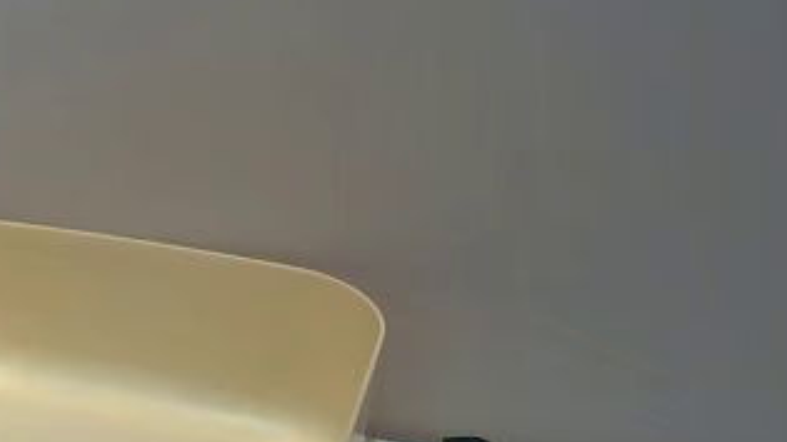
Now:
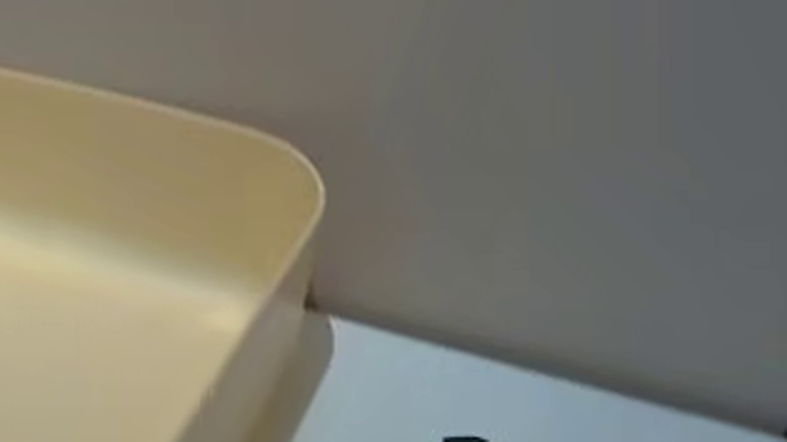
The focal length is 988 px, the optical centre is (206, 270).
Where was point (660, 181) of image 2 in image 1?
[672, 289]
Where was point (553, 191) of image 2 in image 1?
[578, 306]
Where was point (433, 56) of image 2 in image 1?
[467, 193]
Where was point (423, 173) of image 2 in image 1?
[460, 298]
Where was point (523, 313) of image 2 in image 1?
[557, 422]
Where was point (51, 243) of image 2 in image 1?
[108, 388]
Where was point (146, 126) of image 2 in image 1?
[202, 271]
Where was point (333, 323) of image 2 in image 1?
out of view
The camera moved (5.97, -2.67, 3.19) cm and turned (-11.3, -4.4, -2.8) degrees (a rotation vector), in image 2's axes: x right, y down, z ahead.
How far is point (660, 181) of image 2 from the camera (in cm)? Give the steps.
In image 1: (672, 289)
Lens distortion: small
With the camera's turn undone = (672, 289) rotated by (11.3, 4.4, 2.8) degrees = (779, 115)
Shift in x = 779 - 660 = 119 px
Pixels from centre = 779 - 206 = 573 px
Depth = (focal length * move right - pixels from centre * move ahead) / shift = (988 * 5.97 - 573 * 3.19) / 119 = (5898.36 - 1827.87) / 119 = 4070.49 / 119 = 34.2 cm
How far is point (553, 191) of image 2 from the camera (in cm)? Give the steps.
In image 1: (578, 306)
Lens distortion: small
With the camera's turn undone = (578, 306) rotated by (11.3, 4.4, 2.8) degrees = (675, 129)
Shift in x = 675 - 553 = 122 px
Pixels from centre = 675 - 206 = 469 px
Depth = (focal length * move right - pixels from centre * move ahead) / shift = (988 * 5.97 - 469 * 3.19) / 122 = (5898.36 - 1496.11) / 122 = 4402.25 / 122 = 36.1 cm
